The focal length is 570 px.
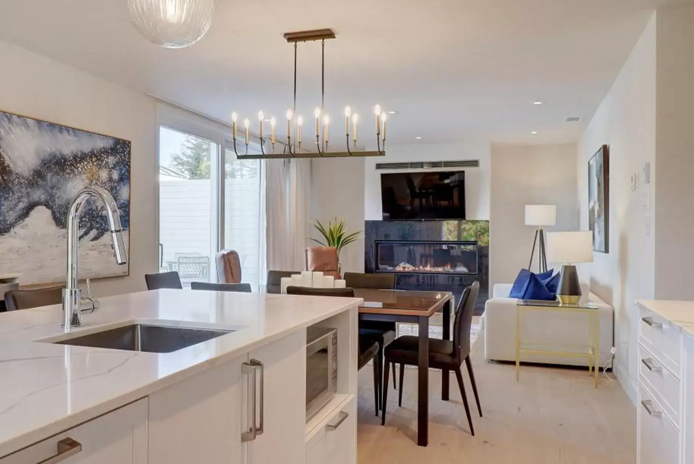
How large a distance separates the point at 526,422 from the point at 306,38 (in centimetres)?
275

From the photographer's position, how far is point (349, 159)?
9427 millimetres

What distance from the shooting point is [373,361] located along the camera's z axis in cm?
397

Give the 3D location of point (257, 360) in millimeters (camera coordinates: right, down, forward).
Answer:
(-227, 323, 1415)

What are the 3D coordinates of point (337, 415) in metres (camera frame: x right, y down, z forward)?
(-0.04, 0.66, 2.03)

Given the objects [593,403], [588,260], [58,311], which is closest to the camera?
[58,311]

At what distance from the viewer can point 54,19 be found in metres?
3.28

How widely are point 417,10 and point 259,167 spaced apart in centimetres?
458

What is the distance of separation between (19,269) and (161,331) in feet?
8.84

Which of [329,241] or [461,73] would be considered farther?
[329,241]

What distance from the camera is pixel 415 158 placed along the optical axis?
8.43 meters

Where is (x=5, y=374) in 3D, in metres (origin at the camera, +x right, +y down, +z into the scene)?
(-0.64, 0.26, 1.02)

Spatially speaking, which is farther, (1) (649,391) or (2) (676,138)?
(2) (676,138)

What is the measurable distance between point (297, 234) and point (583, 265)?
391 centimetres

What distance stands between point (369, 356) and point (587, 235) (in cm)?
254

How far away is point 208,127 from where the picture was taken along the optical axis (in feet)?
20.6

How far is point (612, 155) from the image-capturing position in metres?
4.88

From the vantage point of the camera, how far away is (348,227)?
9.15m

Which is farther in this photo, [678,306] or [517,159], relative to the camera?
[517,159]

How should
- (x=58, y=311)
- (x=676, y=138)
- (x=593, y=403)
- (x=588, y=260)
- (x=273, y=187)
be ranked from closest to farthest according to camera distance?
(x=58, y=311), (x=676, y=138), (x=593, y=403), (x=588, y=260), (x=273, y=187)

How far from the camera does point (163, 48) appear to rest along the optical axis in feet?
12.6

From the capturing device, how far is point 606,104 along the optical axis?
523cm

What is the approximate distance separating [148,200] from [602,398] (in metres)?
4.03
